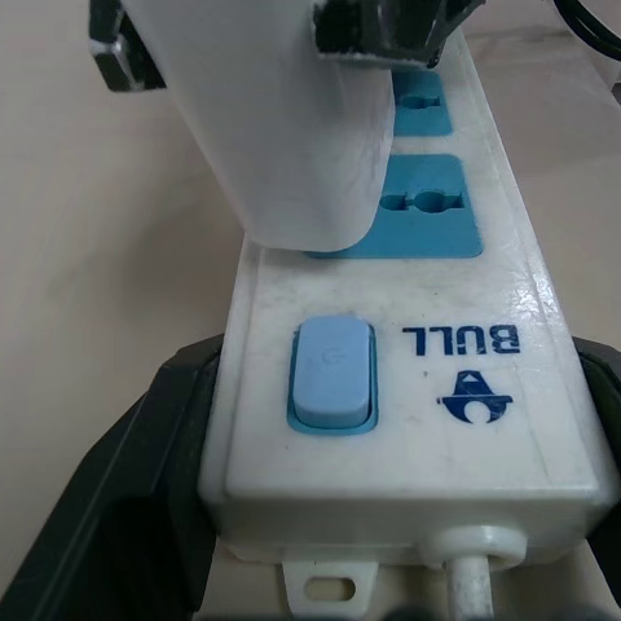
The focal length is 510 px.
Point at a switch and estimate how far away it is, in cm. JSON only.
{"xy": [334, 374], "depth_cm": 7.4}
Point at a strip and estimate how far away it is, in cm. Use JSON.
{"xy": [466, 351], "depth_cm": 8.0}
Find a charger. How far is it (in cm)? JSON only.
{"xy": [291, 144], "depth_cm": 6.3}
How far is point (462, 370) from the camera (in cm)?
7.7
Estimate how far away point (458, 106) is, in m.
0.126
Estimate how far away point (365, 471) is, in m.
0.067
